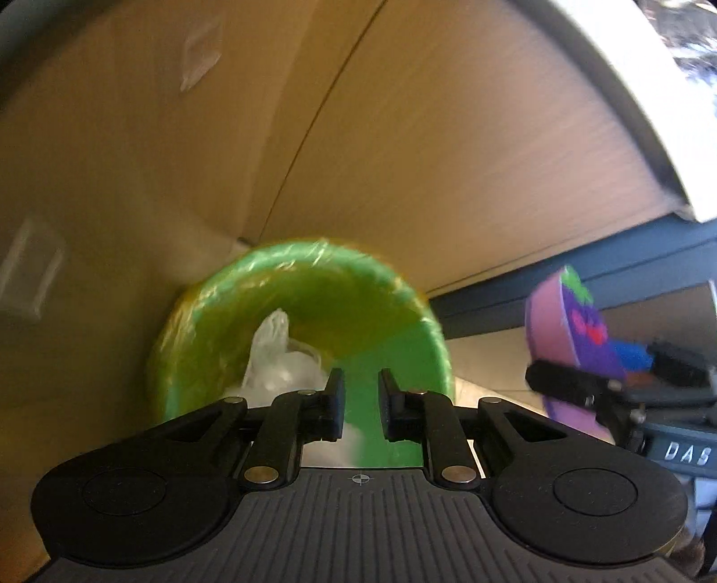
**What distance is the spot at pixel x=380, y=79 from the camera at?**
0.27 m

**Nearer to camera: the spot at pixel x=611, y=235, or the spot at pixel x=622, y=178?**
The spot at pixel x=622, y=178

**what is distance between the spot at pixel x=498, y=147 and the spot at pixel x=232, y=273**
0.29 m

